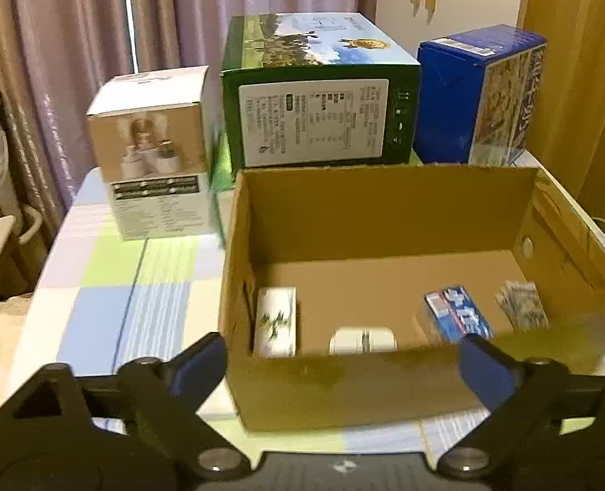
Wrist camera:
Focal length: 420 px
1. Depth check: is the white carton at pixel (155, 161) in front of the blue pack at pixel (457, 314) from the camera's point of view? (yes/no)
No
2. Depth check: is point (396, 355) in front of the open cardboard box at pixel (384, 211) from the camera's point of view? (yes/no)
Yes
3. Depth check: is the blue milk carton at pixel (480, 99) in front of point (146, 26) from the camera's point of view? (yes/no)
Yes
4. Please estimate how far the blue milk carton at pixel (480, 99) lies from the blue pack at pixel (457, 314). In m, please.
~0.253 metres
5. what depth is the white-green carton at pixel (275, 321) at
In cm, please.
~40.2 centimetres
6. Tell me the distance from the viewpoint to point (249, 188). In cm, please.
~42.2 centimetres
